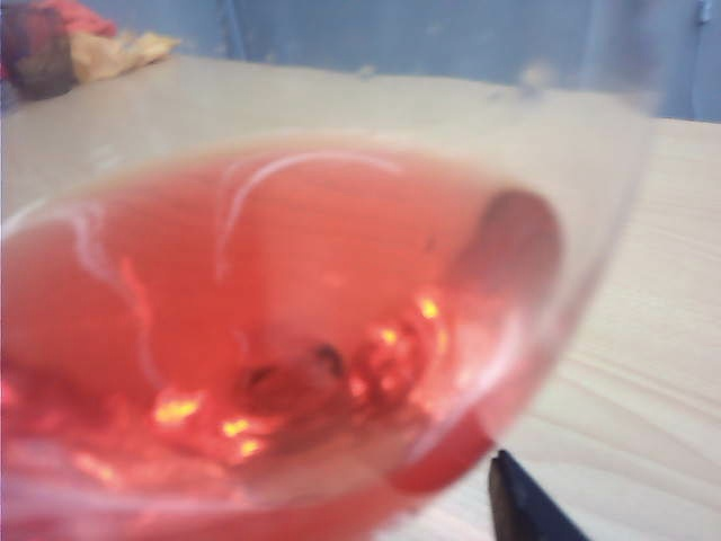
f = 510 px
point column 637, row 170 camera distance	0.36m
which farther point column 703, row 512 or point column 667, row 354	point column 667, row 354
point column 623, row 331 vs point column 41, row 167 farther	point column 41, row 167
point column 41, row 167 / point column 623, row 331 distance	0.50m
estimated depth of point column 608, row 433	0.18m
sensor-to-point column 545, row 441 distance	0.18m
